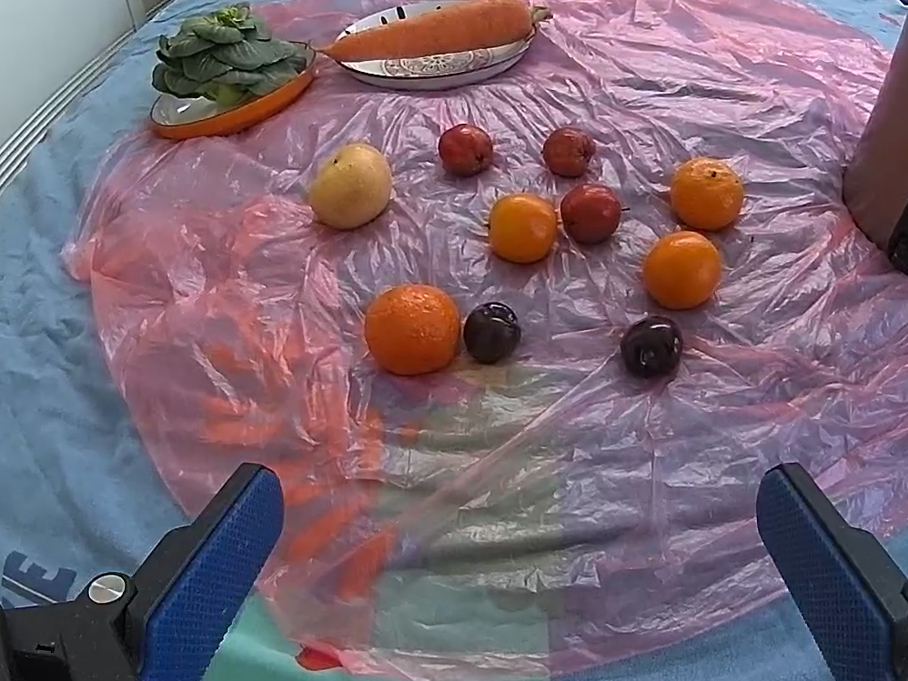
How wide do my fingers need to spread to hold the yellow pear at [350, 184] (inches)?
2.2 in
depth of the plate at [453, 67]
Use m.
0.450 m
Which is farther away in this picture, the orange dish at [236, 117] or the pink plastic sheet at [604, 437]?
the orange dish
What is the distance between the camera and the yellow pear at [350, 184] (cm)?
30.6 cm
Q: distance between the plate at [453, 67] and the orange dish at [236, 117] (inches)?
7.5 in
